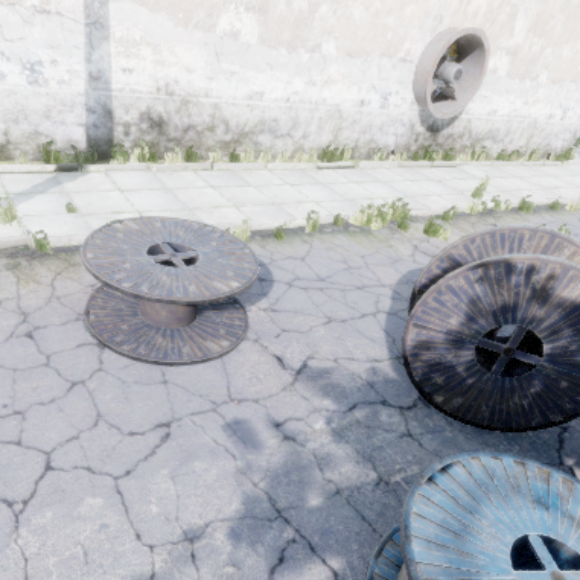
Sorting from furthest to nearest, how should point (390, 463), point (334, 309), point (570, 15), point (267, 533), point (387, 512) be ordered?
point (570, 15)
point (334, 309)
point (390, 463)
point (387, 512)
point (267, 533)

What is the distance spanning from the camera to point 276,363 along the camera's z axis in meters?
5.88

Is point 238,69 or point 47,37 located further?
point 238,69

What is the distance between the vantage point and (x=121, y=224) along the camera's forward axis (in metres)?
6.26

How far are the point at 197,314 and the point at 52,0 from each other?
667 cm

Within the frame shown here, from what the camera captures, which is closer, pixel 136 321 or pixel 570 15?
pixel 136 321

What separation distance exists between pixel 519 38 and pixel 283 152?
8535 mm

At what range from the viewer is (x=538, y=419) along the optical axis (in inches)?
211

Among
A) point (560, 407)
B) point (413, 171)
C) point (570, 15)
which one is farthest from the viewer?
point (570, 15)

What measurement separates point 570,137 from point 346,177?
12.2 metres

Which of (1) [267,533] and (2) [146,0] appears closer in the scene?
(1) [267,533]

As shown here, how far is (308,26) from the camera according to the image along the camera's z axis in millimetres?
12005

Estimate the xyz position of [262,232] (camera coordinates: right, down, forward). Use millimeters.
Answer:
(-539, -1013, 9149)

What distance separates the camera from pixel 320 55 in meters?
12.5

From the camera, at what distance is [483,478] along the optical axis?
3743 millimetres

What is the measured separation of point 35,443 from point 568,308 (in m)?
5.09

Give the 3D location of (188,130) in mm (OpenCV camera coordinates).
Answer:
(-2376, -3572, 11515)

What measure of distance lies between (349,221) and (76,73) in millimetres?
6031

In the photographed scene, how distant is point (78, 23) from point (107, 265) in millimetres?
6343

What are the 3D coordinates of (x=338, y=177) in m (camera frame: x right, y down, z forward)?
(1.18, -2.78, 13.04)

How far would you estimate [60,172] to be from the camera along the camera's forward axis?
31.7ft

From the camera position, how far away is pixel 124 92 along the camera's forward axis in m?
10.3

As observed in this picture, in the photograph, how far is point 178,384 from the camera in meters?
5.18
